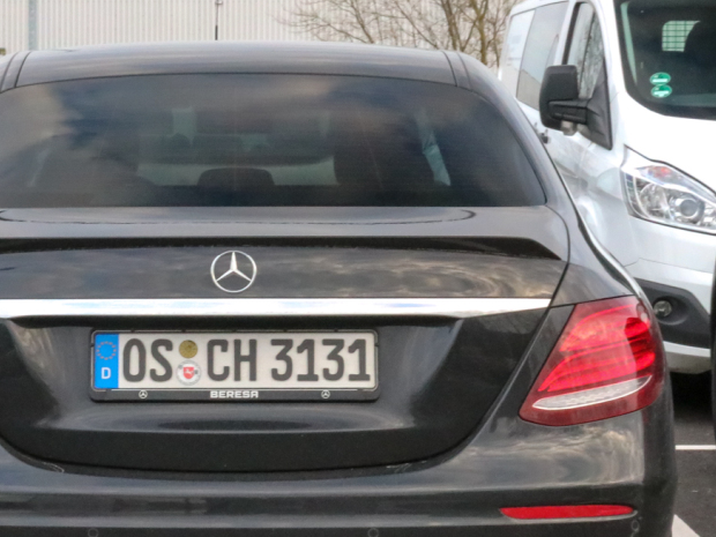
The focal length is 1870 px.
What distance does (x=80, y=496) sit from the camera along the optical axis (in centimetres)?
353

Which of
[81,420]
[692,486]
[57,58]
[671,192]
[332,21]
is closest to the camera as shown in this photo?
[81,420]

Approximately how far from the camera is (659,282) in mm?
8806

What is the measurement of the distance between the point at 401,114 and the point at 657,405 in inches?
35.7

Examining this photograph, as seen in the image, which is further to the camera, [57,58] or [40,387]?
[57,58]

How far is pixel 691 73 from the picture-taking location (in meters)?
9.75

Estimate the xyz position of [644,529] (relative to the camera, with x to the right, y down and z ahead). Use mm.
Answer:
(563, 514, 3726)

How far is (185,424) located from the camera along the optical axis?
358 centimetres

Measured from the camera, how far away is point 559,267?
12.4 feet

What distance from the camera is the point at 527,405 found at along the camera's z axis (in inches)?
145

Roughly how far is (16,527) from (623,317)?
127 centimetres

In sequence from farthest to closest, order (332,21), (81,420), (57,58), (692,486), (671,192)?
(332,21)
(671,192)
(692,486)
(57,58)
(81,420)

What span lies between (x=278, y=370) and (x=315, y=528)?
31cm

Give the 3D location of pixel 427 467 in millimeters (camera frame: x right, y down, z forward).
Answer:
(134, 381, 3607)

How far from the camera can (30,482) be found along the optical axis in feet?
11.6

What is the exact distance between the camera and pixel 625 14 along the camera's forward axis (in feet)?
33.2

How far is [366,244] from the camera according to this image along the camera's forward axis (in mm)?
3703

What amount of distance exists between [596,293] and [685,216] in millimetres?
5167

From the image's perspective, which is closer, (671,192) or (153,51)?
(153,51)

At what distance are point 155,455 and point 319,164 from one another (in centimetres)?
82

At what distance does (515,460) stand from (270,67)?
1.25 metres

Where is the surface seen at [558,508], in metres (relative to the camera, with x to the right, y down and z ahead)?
(0.38, 0.46, 3.63)

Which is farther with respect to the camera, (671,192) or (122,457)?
(671,192)
